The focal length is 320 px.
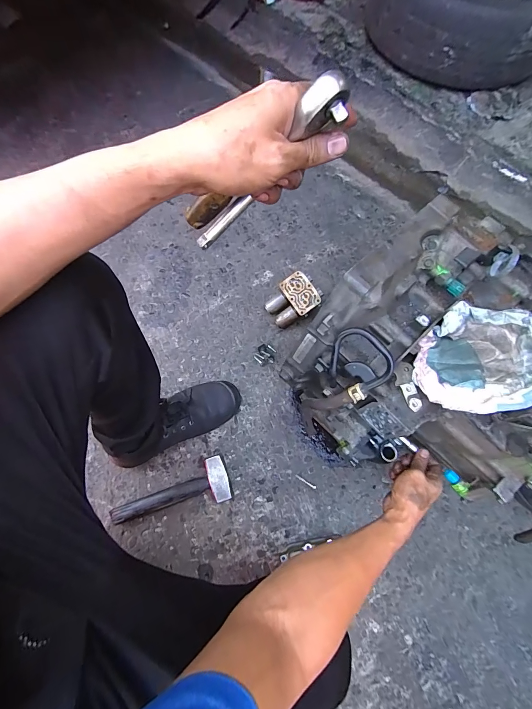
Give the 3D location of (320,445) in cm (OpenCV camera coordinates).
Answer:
(12.3, 20.7, 72.6)

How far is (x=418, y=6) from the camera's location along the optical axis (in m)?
0.99

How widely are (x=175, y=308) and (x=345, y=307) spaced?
0.55 meters

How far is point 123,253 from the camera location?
87.1cm

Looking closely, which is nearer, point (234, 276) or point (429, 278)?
point (429, 278)

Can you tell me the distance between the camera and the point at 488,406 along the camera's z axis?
1.263 feet

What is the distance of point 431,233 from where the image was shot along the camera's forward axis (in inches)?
16.96

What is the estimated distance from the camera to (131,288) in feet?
2.77

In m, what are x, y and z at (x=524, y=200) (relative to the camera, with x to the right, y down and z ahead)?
(0.816, -0.485, 1.012)

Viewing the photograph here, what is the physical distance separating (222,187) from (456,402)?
371 mm

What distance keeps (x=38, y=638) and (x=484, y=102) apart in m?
1.67

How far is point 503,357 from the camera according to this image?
1.359 feet

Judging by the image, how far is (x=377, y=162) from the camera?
1.09 meters

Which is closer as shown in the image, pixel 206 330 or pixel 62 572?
pixel 62 572

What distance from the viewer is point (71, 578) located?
34.0 centimetres

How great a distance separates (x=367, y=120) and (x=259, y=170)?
1199mm

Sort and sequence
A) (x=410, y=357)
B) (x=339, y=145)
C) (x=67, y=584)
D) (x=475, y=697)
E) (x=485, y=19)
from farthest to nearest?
(x=485, y=19) → (x=475, y=697) → (x=410, y=357) → (x=67, y=584) → (x=339, y=145)

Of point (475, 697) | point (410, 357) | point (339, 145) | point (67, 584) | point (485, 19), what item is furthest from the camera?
point (485, 19)

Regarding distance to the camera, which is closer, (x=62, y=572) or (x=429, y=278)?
(x=62, y=572)

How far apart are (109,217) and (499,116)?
142.9cm

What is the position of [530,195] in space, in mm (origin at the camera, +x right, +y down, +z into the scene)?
(830, -500, 1007)

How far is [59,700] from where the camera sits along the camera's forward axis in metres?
0.29

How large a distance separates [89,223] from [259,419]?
0.58 meters
